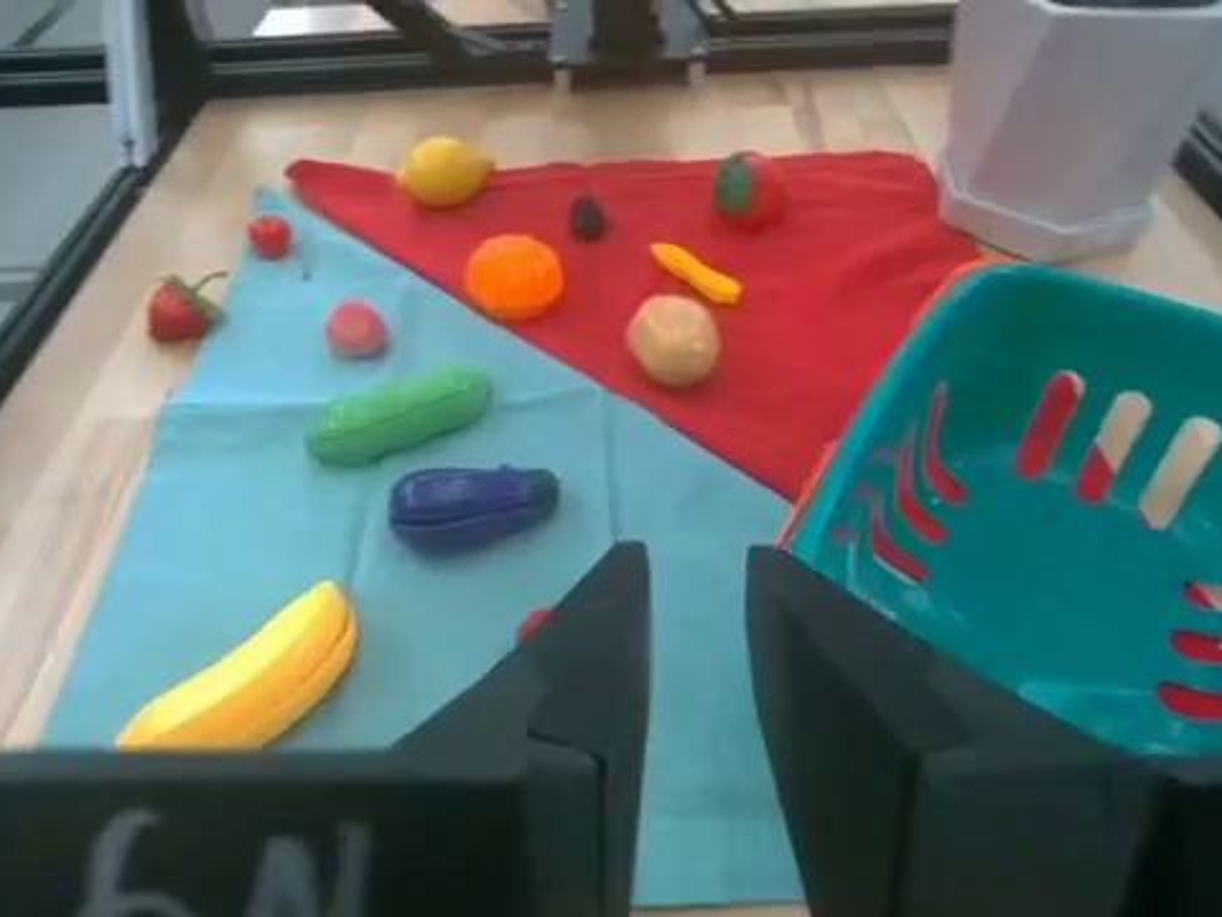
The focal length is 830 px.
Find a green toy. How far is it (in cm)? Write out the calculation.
Location: (416, 408)
Endpoints: (309, 445), (489, 388)
Size in the image = sqrt((489 - 309)**2 + (445 - 388)**2) = 189 px
Real size ~ 8.8 cm
Depth = focal length * real size / size in the image = 830 * 8.8 / 189 = 38.6 cm
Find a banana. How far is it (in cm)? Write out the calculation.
Location: (240, 701)
Endpoints: (222, 657), (276, 734)
Size in the image = sqrt((276 - 222)**2 + (734 - 657)**2) = 94 px
Real size ~ 3.4 cm
Depth = focal length * real size / size in the image = 830 * 3.4 / 94 = 30.0 cm
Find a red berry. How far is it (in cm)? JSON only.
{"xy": [268, 227], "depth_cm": 50.3}
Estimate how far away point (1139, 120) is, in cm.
41.7
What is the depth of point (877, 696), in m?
0.068
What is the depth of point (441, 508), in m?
0.345
